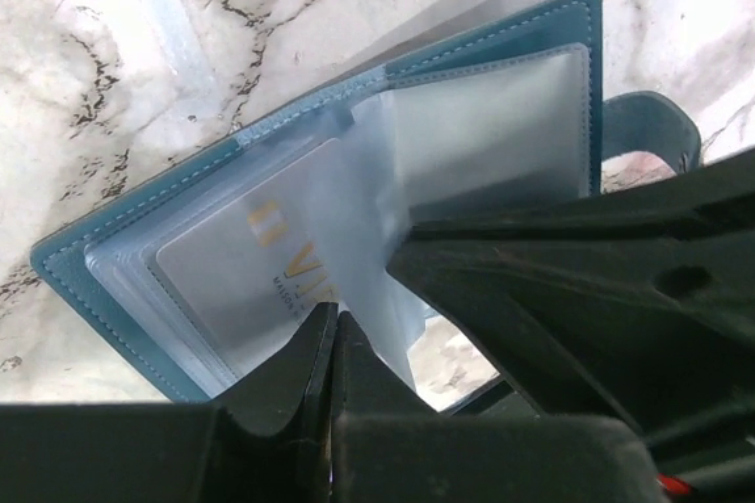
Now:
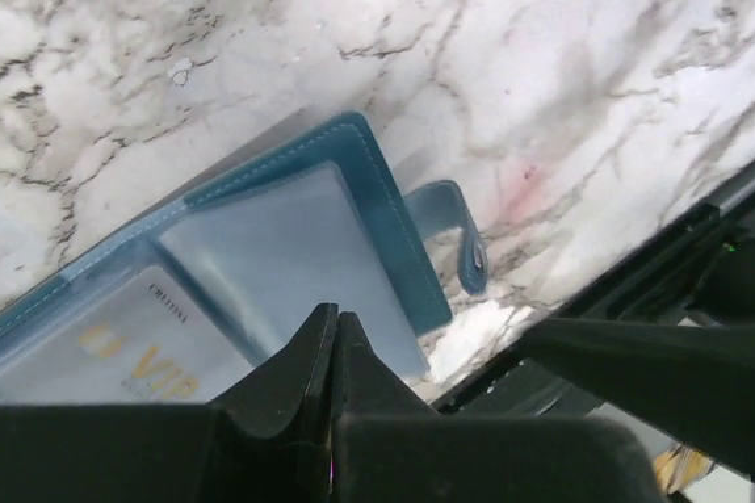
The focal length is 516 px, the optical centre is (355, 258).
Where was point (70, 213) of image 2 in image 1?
[258, 59]
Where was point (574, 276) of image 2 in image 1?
hidden
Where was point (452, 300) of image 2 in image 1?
hidden
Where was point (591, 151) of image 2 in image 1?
[728, 105]
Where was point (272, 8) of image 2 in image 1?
out of view
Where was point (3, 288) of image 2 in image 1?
[169, 139]
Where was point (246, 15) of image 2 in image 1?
out of view
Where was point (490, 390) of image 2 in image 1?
hidden
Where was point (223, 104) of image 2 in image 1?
out of view
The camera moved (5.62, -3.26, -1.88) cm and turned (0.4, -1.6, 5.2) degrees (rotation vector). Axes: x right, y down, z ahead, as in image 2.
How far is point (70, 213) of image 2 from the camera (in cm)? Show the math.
Same point in image 1: (258, 59)
Lens distortion: small
Corrected for the turn = (258, 59) rotated by (-0.4, 1.6, -5.2) degrees = (256, 73)
Parallax in x = 256 − 70 = 186 px
Pixels from centre = 256 − 355 = -99 px
Depth = (focal length × move right − pixels from centre × move ahead) / parallax = (516 × 5.62 − (-99) × (-1.88)) / 186 = (2899.92 − 186.12) / 186 = 2713.8 / 186 = 14.6 cm
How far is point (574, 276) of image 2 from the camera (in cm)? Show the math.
Same point in image 1: hidden, so can't triangulate
Depth ≈ 29.6 cm
